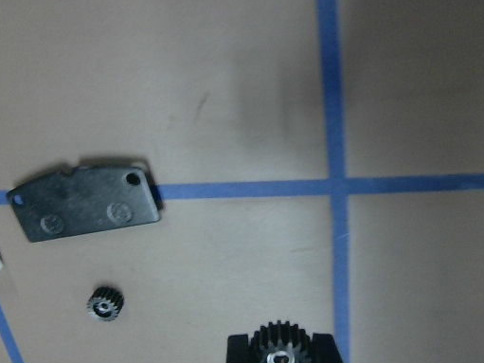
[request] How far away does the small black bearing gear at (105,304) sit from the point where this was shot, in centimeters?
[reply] 29.4 cm
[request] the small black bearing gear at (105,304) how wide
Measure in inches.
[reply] 0.8 in
